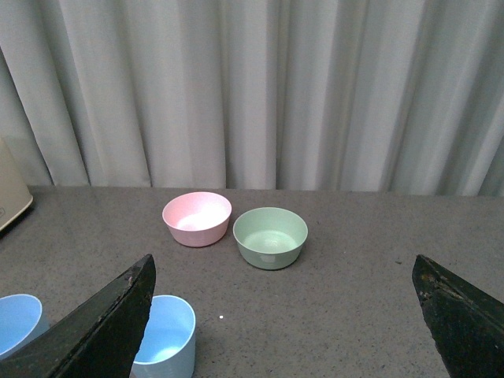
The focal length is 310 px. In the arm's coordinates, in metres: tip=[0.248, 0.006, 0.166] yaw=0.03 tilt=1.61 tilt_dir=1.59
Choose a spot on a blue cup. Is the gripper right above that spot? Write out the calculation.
Blue cup: at (166, 339)
Spot straight below the gripper: below the picture
Error right in the picture: about -0.115 m
Error up in the picture: about 0.167 m
Picture right, in the arm's axes = (cos(yaw), sin(yaw)) = (cos(0.03), sin(0.03)) = (1.000, 0.030)
Picture up, in the arm's axes = (-sin(yaw), cos(yaw)) = (-0.030, 1.000)
Move = error right * picture right + error up * picture up = -0.115 * (1.000, 0.030) + 0.167 * (-0.030, 1.000) = (-0.120, 0.164) m
New position = tip + move = (0.248, 0.006) + (-0.120, 0.164) = (0.128, 0.170) m
Distance to move = sqrt((-0.120)^2 + 0.164^2) = 0.203 m
Lined up (within 0.02 m)? 0.203 >= 0.02, so no
